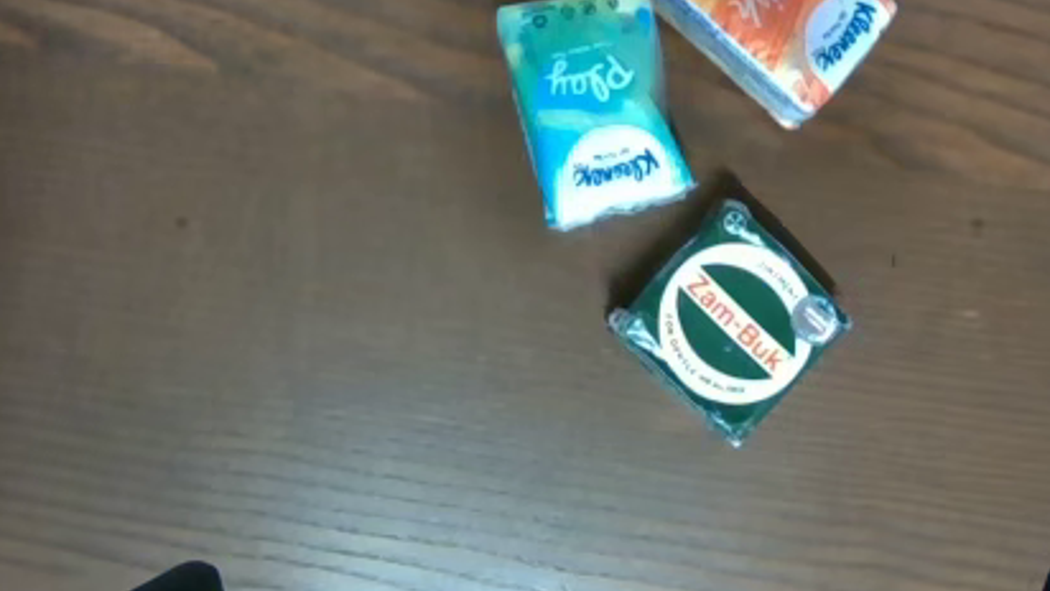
> Would the green Zam-Buk tin near column 730, row 327 be too wide for fingers opened to 3 centimeters?
Yep.
> The orange pack won't move. To reach it, does the green Zam-Buk tin near column 730, row 327 go up or down in the image?
up
